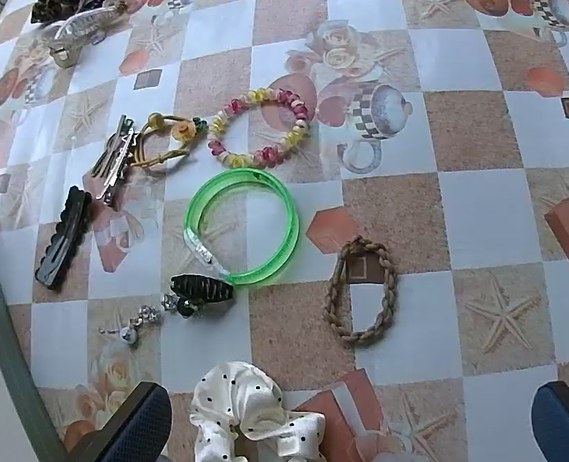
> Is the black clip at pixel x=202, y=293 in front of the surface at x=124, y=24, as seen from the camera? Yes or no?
Yes
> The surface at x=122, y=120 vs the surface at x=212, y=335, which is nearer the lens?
The surface at x=212, y=335
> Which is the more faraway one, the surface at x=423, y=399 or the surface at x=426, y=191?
The surface at x=426, y=191
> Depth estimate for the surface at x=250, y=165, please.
29.7 cm
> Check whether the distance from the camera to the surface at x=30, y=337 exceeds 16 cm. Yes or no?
Yes
